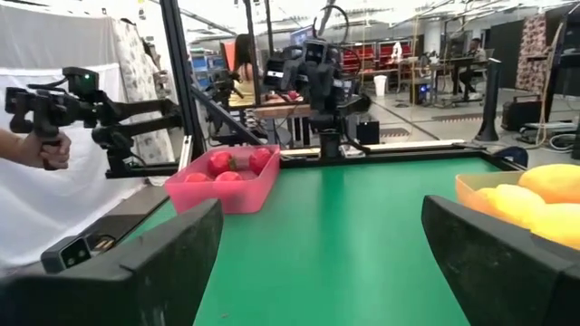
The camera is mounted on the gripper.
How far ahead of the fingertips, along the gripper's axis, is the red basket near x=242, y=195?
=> Approximately 39.0 cm.
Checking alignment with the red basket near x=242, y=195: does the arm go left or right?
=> My answer: left.
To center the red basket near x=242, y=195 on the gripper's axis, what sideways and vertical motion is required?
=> The gripper should go 9.6 cm left and 19.1 cm down.
